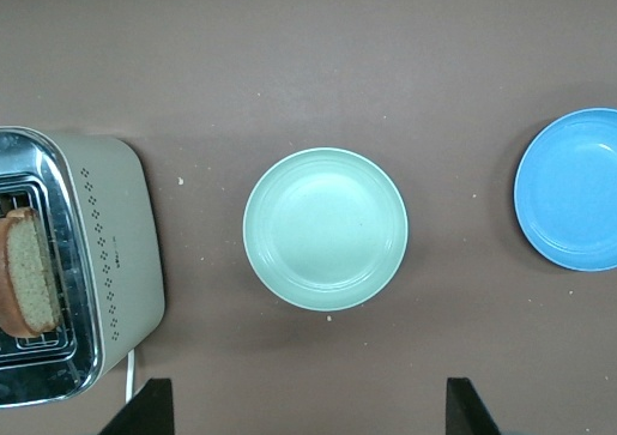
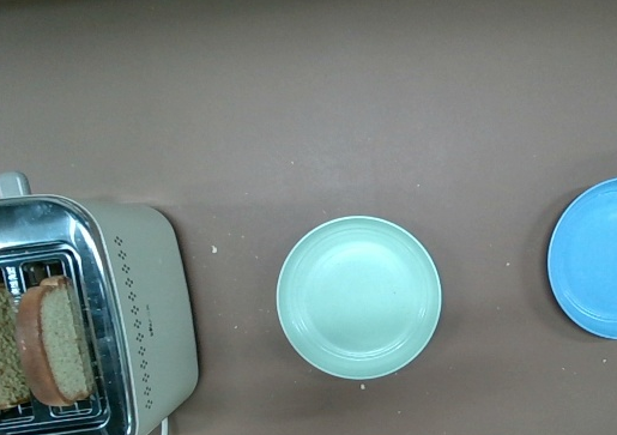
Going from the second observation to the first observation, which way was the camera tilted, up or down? Down
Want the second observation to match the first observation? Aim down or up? Down
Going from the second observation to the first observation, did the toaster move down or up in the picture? Up
